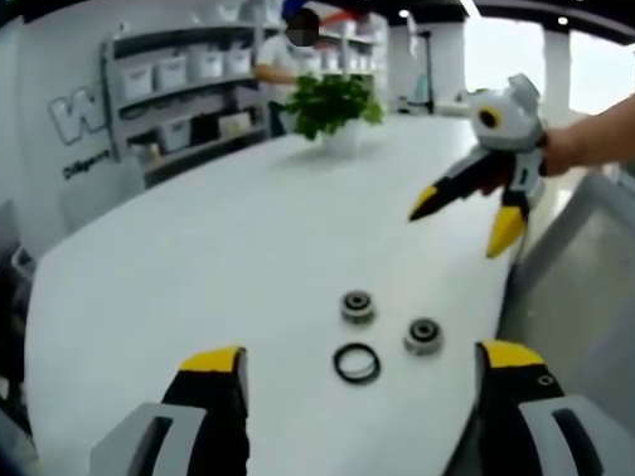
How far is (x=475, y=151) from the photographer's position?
0.27 meters

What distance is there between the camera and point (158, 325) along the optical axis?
12.82 inches

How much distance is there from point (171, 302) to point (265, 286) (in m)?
0.16

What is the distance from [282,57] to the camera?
1.39m

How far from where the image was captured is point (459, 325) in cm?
26.3

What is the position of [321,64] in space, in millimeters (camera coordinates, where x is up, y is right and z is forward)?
(2205, -13, 2919)

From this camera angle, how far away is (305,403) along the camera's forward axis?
22.1 cm

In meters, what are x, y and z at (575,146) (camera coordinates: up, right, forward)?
(0.104, 0.295, 0.188)

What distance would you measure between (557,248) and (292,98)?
891mm

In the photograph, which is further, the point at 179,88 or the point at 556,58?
the point at 556,58

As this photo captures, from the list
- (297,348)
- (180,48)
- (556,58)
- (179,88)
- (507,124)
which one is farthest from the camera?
(556,58)

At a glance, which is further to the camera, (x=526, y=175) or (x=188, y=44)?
(x=188, y=44)

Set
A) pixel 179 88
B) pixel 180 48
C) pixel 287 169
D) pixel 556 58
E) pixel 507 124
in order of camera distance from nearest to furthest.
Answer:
pixel 507 124 < pixel 287 169 < pixel 179 88 < pixel 180 48 < pixel 556 58

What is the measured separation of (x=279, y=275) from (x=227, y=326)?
0.374 ft

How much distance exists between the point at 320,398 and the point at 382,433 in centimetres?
6.8

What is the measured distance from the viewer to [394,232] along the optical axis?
44.8cm

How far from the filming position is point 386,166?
2.455 ft

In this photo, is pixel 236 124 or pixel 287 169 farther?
pixel 236 124

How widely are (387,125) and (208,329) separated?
1.43 meters

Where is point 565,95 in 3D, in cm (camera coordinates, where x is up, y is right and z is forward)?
(259.1, 438.3, 272.7)

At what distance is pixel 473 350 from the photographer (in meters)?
0.23

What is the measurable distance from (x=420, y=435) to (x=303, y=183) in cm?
64.3

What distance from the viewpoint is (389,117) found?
64.75 inches
